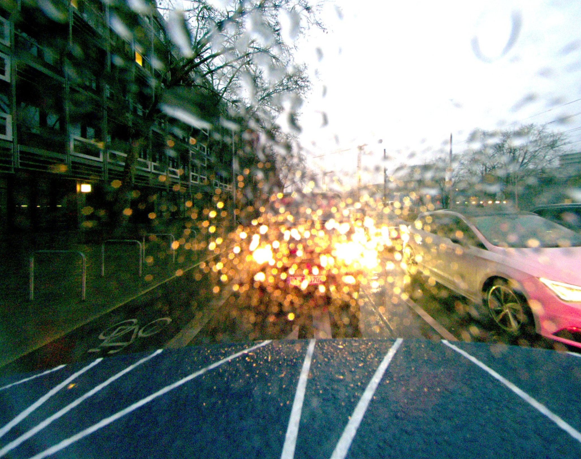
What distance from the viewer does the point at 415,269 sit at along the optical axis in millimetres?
5148

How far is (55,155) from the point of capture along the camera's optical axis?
45.6 ft

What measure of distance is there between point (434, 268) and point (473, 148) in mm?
63286

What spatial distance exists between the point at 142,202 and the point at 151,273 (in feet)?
66.0

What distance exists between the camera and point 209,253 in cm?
1030

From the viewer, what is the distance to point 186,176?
100 ft

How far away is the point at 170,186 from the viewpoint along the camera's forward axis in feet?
88.7

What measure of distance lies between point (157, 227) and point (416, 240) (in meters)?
20.6

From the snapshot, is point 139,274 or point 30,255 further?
point 30,255

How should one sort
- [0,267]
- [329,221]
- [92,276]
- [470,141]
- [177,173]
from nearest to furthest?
[329,221] < [92,276] < [0,267] < [177,173] < [470,141]

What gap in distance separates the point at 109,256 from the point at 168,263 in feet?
8.69

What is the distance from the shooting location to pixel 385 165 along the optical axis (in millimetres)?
35929

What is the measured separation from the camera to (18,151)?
12.3m

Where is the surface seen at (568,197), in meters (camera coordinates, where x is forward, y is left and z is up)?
(36.93, -45.03, 5.09)

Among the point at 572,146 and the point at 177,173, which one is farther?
the point at 572,146

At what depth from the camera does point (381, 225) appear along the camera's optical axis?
943cm

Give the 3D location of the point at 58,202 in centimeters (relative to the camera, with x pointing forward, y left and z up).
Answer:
(2123, 1745, 220)

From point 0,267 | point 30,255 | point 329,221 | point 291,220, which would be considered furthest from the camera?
point 30,255

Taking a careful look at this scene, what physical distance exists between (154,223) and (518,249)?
1035 inches

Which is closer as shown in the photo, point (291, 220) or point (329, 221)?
point (329, 221)

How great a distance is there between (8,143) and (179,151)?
47.6 feet

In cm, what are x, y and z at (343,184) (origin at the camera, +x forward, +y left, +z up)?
(6626, -1439, 1214)

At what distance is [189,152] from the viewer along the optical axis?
29.0 metres
